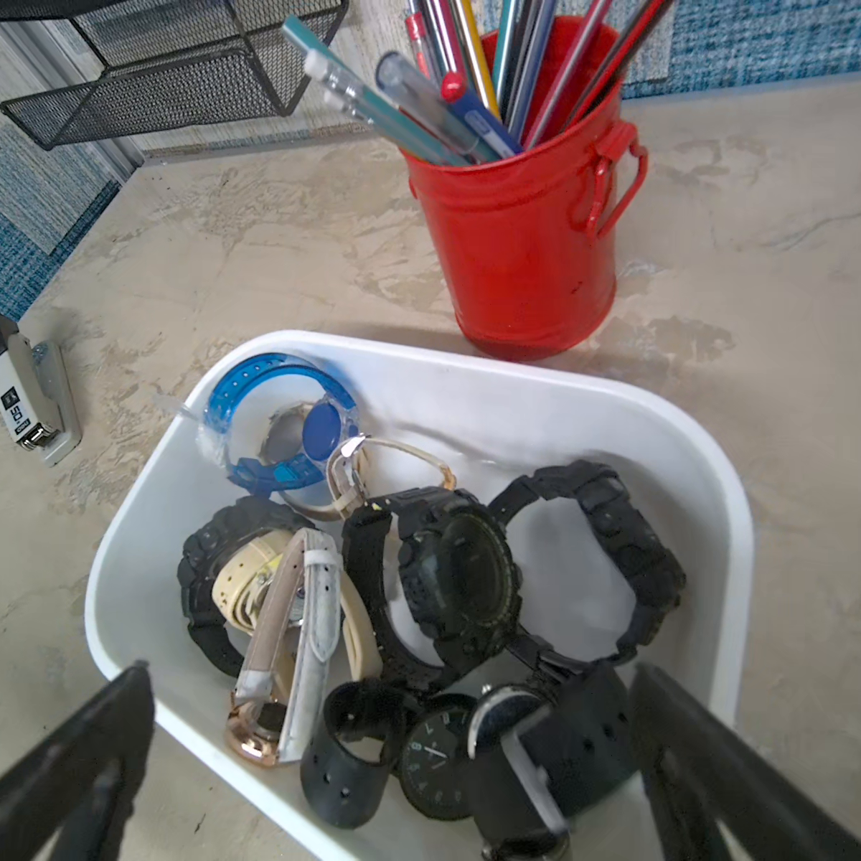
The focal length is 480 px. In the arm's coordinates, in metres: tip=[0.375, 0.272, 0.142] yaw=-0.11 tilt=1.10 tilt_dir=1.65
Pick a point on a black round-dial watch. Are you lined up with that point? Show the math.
Black round-dial watch: at (437, 753)
Spot straight below the gripper: (469, 731)
Offset right in the picture ≈ -0.018 m
Offset up in the picture ≈ -0.004 m
Picture right, in the arm's axes = (cos(yaw), sin(yaw)) = (cos(-0.11), sin(-0.11)) = (0.994, -0.110)
Picture up, in the arm's axes = (-sin(yaw), cos(yaw)) = (0.110, 0.994)
Move = offset right × picture right + offset up × picture up = -0.018 × (0.994, -0.110) + (-0.004) × (0.110, 0.994) = (-0.018, -0.002) m
Goal = tip + move = (0.375, 0.272) + (-0.018, -0.002) = (0.357, 0.270) m
Distance to move = √((-0.018)² + (-0.002)²) = 0.018 m
Lined up (within 0.02 m)? 0.018 < 0.02, so yes
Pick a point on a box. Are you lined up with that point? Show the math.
Box: at (709, 476)
Spot straight below the gripper: (469, 731)
Offset right in the picture ≈ 0.085 m
Offset up in the picture ≈ 0.063 m
Picture right, in the arm's axes = (cos(yaw), sin(yaw)) = (cos(-0.11), sin(-0.11)) = (0.994, -0.110)
Picture up, in the arm's axes = (-sin(yaw), cos(yaw)) = (0.110, 0.994)
Move = offset right × picture right + offset up × picture up = 0.085 × (0.994, -0.110) + 0.063 × (0.110, 0.994) = (0.091, 0.053) m
Goal = tip + move = (0.375, 0.272) + (0.091, 0.053) = (0.466, 0.325) m
Distance to move = √(0.091² + 0.053²) = 0.105 m
Lined up (within 0.02 m)? 0.105 ≥ 0.02, so no
